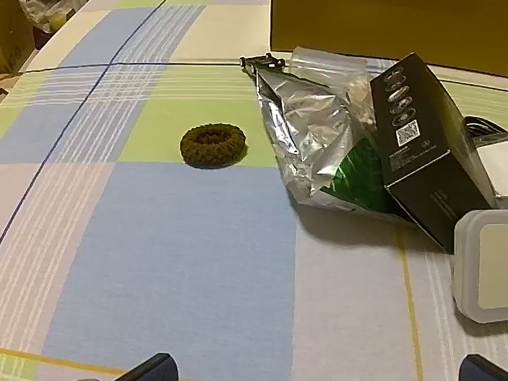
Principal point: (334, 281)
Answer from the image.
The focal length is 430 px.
Operator: Identify the brown hair scrunchie and give its position relative to the camera as x, y, z in metres, using the axes x right, y down, z forward.
Robot: -0.084, -0.084, 0.321
